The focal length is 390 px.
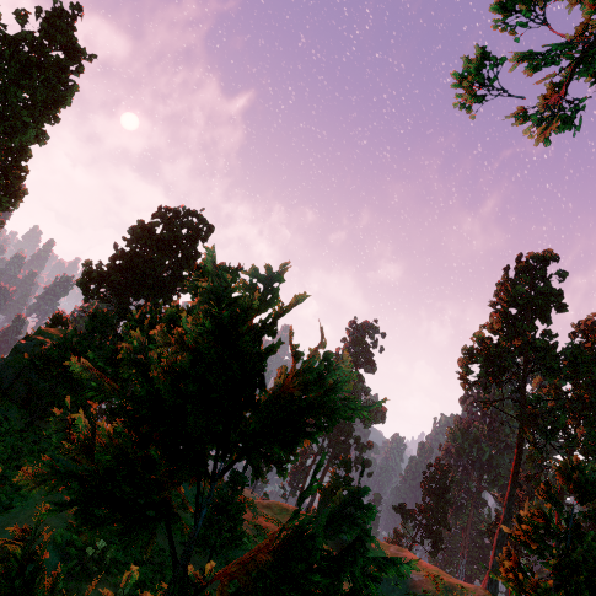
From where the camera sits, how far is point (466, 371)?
36.4m

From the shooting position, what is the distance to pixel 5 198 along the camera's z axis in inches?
1302

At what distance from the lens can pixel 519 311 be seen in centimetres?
3833

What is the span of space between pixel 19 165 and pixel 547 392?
5931 centimetres

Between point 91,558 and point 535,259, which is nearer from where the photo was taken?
point 91,558

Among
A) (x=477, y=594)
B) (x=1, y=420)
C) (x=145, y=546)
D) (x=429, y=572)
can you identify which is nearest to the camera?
(x=145, y=546)

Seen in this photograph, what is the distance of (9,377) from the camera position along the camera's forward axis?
67.1 feet

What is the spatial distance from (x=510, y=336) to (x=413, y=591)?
22.2 meters

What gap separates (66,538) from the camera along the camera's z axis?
1145cm

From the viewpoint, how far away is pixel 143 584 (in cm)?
1211

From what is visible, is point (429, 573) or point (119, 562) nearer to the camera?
point (119, 562)

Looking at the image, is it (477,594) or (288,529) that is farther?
(477,594)

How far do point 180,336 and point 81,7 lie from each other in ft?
151

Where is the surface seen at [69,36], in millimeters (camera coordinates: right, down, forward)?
(-21064, -24348, 35080)

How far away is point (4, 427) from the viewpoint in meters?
17.7

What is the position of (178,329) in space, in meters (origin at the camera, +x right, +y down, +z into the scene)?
(-0.55, 0.14, 1.85)

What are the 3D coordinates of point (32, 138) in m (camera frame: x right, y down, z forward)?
(-22.31, -13.65, 32.80)

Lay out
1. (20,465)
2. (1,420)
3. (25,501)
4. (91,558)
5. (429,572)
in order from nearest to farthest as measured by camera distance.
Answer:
1. (91,558)
2. (25,501)
3. (20,465)
4. (1,420)
5. (429,572)

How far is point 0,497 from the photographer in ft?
39.3

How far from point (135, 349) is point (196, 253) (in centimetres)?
4171

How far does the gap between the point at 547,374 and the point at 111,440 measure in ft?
126

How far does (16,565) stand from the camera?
203 cm

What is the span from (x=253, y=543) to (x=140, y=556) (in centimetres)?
1269
